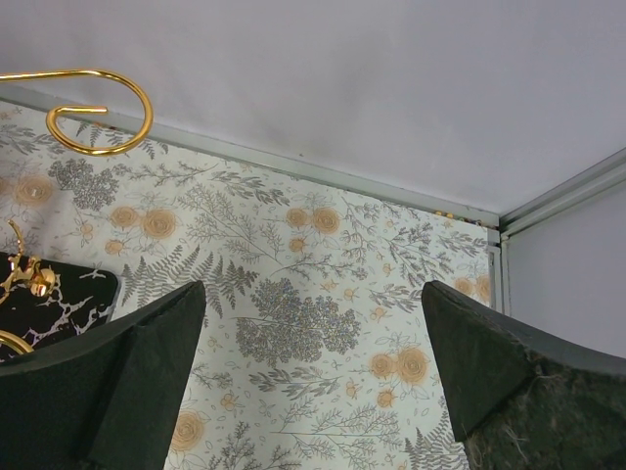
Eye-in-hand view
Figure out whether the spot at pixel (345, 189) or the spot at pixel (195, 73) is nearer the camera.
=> spot at pixel (195, 73)
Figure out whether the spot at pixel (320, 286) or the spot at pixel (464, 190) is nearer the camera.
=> spot at pixel (320, 286)
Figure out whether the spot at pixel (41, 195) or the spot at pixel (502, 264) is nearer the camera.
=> spot at pixel (41, 195)
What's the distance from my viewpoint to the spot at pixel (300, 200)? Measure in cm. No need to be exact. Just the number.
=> 53
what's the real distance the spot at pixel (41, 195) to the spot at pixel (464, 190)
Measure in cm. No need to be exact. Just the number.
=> 56
